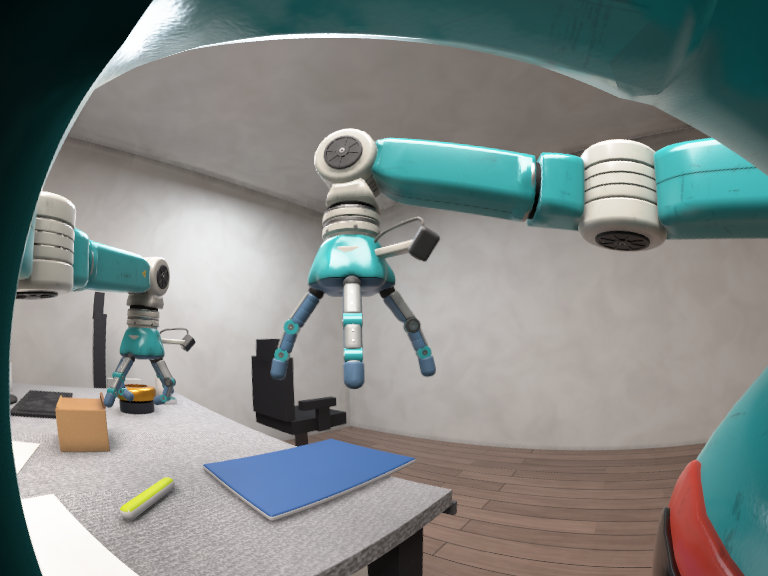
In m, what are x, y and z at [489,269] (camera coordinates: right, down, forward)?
(1.015, -0.178, 3.104)

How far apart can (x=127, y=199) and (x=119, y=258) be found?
278.2cm

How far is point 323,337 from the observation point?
388.2cm

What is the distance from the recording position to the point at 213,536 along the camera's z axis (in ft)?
1.124

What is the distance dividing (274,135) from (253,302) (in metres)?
1.653

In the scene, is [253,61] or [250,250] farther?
[250,250]

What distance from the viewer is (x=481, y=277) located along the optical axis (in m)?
3.149

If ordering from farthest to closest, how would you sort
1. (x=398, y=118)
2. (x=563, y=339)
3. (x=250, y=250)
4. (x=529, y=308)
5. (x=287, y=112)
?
(x=250, y=250) > (x=529, y=308) > (x=563, y=339) > (x=398, y=118) > (x=287, y=112)

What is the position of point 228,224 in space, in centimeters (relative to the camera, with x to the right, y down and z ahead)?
(-156.8, -64.0, 307.8)

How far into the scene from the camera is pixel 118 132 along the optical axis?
1948 millimetres

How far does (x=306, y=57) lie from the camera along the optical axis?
1652 mm

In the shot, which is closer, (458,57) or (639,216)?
(639,216)

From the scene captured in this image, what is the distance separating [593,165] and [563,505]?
6.653 feet

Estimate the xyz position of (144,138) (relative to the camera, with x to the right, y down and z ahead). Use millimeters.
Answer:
(-2034, -1270, 2127)

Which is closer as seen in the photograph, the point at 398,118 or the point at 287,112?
the point at 287,112

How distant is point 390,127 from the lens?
2.439 m

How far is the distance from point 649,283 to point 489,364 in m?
1.639

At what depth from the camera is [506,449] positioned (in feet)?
8.809

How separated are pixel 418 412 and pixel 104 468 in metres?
3.239

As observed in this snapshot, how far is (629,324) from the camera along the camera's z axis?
2209 mm

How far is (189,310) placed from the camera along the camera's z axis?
8.740 ft

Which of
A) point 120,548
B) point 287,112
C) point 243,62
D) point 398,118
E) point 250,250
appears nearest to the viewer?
point 120,548

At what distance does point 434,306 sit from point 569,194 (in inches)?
126.67
